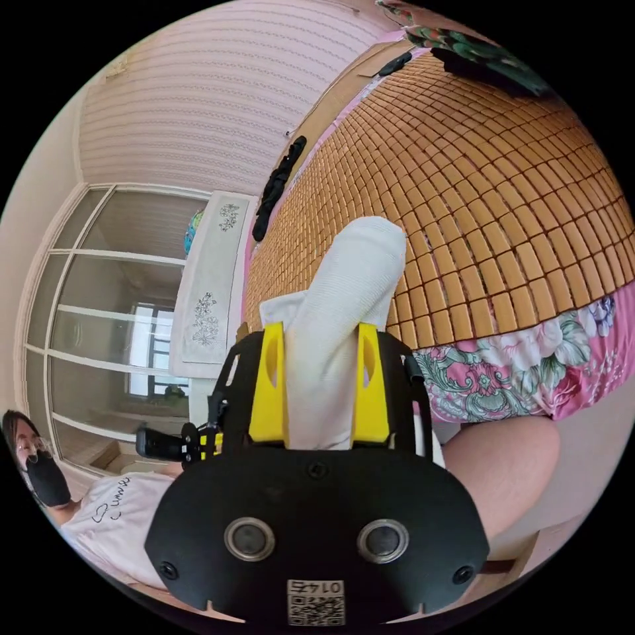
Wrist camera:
From where this photo was taken, how far away is the spot at pixel (327, 217)? Round it. Answer in a sentence. -> The camera sees the spot at pixel (327, 217) at a depth of 0.44m.
depth from camera for the spot at pixel (293, 237)
Round it. Answer in a sentence. -> The spot at pixel (293, 237) lies at roughly 0.62m from the camera.
What's the distance between the spot at pixel (293, 237) and the spot at pixel (462, 194)? Round it. Answer in a sentence. -> From the spot at pixel (293, 237) to the spot at pixel (462, 194) it is 0.56m.
